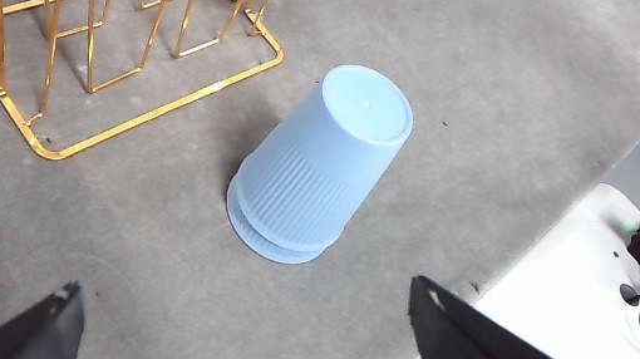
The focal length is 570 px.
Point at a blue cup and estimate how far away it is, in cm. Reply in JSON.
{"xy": [295, 191], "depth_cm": 34.0}
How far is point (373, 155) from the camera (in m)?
0.309
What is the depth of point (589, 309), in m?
0.463
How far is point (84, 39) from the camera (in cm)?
43.4
